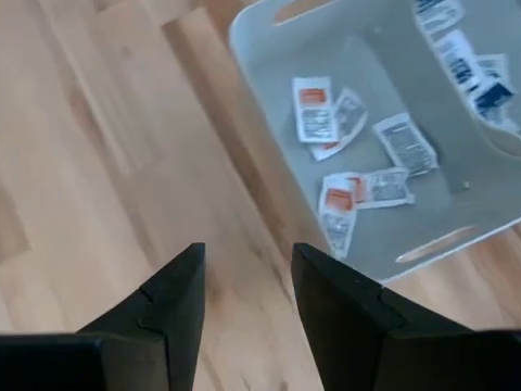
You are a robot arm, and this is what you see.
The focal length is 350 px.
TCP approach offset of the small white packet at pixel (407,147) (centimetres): 18.6
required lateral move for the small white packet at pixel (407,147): right
